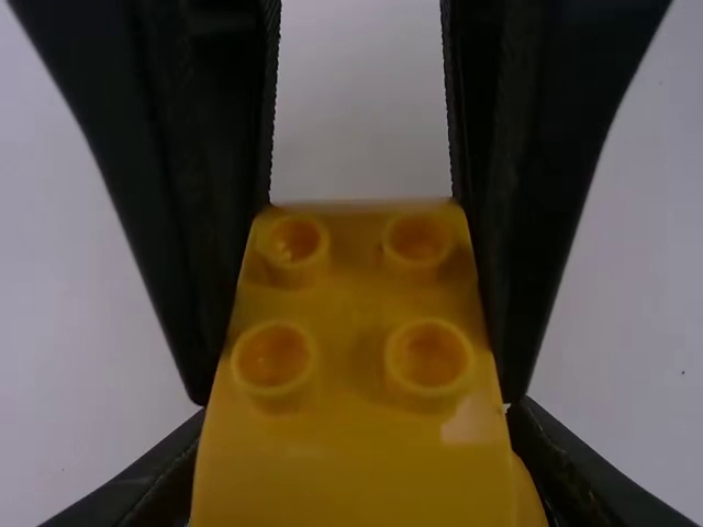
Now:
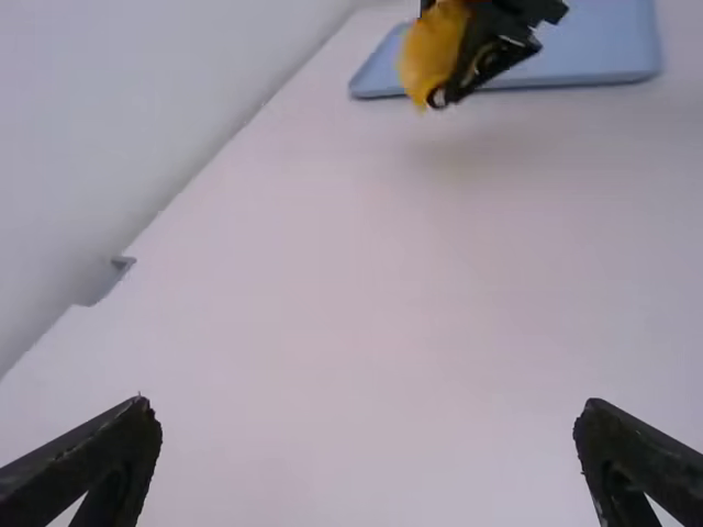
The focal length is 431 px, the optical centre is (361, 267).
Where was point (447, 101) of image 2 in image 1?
moved
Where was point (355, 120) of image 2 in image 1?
out of view
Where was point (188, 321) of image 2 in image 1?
out of view
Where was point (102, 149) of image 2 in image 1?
out of view
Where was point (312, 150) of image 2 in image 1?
out of view
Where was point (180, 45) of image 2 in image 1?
out of view
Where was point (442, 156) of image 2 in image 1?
out of view
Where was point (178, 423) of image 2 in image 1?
out of view
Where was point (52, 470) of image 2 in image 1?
on the gripper
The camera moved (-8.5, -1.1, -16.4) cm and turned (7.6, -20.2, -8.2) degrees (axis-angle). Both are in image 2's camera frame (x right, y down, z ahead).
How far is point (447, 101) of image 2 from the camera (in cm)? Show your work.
Same point in image 1: it moved, so can't triangulate
Depth ≈ 36.1 cm
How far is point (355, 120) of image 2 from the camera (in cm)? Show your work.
Same point in image 1: out of view, so can't triangulate
Depth ≈ 55.2 cm
